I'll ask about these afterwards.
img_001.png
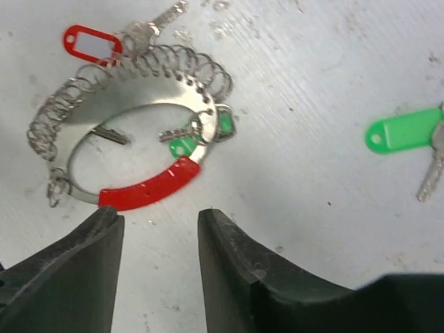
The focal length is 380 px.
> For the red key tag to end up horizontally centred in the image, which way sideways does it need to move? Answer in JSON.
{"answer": "right"}
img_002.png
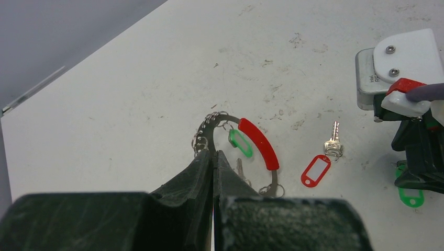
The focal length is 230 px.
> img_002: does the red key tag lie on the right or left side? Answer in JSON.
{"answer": "right"}
